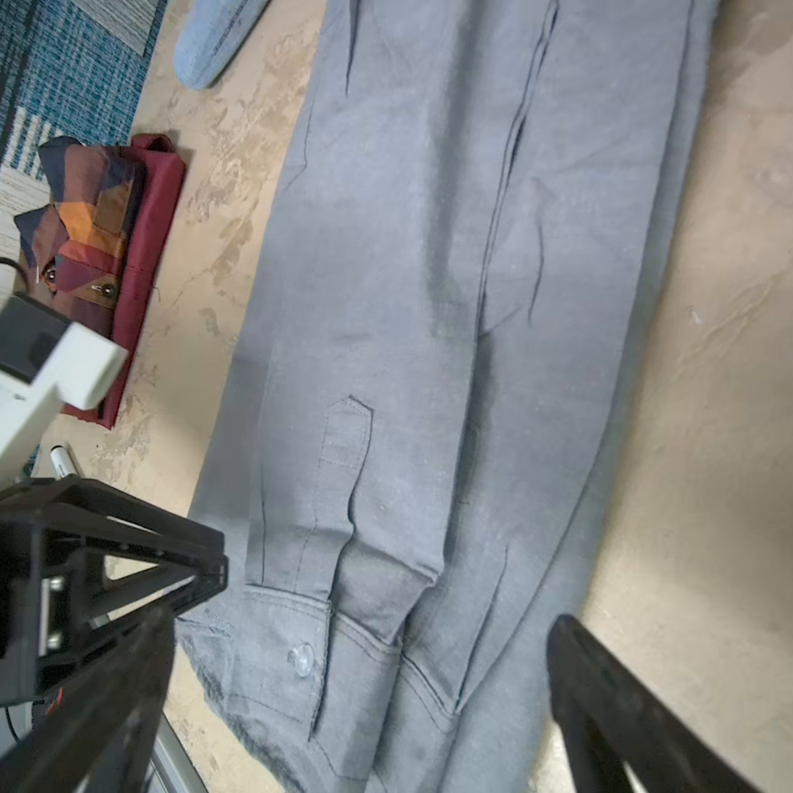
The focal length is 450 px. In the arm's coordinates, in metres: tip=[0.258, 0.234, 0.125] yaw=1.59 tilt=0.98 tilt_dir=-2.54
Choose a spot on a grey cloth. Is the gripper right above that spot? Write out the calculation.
Grey cloth: at (409, 472)
Spot straight below the gripper: (516, 599)
Offset right in the picture ≈ -0.042 m
Offset up in the picture ≈ 0.047 m
Picture right, in the arm's axes = (cos(yaw), sin(yaw)) = (cos(1.59), sin(1.59)) = (-0.019, 1.000)
Picture up, in the arm's axes = (-sin(yaw), cos(yaw)) = (-1.000, -0.019)
Move = offset right * picture right + offset up * picture up = -0.042 * (-0.019, 1.000) + 0.047 * (-1.000, -0.019) = (-0.046, -0.043) m
Goal = tip + move = (0.258, 0.234) + (-0.046, -0.043) = (0.212, 0.191) m
Length of the move = sqrt((-0.046)^2 + (-0.043)^2) = 0.063 m
Lined up (within 0.02 m)? 0.063 >= 0.02, so no
